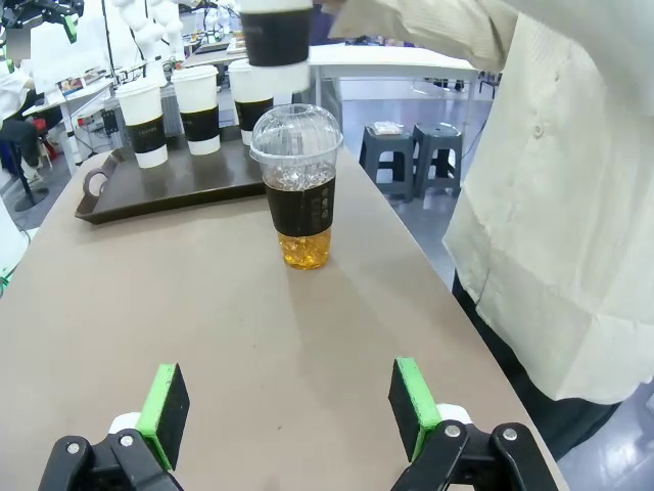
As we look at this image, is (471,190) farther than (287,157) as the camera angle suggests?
Yes

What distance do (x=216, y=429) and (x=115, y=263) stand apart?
0.29 m

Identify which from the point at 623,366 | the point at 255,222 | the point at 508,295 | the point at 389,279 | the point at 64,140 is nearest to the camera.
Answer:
the point at 623,366

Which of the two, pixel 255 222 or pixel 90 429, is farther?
pixel 255 222

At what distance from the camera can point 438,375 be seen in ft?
1.02

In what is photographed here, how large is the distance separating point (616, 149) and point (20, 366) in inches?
24.12

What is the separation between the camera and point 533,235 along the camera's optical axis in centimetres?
31.8

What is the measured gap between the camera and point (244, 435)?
26.8 cm

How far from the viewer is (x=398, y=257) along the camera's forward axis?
0.44 metres

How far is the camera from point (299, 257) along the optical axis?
0.41 m

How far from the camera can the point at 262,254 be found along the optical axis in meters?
0.45

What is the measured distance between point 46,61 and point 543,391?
262.0 cm

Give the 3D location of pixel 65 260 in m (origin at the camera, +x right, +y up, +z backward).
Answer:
(-0.382, -0.007, -0.447)

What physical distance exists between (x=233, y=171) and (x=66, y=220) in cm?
31.5

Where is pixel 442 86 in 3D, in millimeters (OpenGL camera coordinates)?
(1639, 2401, -4729)

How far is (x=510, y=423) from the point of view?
0.274 feet

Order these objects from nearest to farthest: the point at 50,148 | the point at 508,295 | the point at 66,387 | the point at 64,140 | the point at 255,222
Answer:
the point at 66,387 → the point at 508,295 → the point at 255,222 → the point at 64,140 → the point at 50,148

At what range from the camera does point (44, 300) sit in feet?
1.25

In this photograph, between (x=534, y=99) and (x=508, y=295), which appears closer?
(x=534, y=99)

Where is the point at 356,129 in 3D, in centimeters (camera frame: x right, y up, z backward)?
(25.9, 114.7, -324.6)

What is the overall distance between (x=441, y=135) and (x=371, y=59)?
65.6 centimetres

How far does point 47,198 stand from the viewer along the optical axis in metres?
2.44

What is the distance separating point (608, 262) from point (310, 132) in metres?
0.29
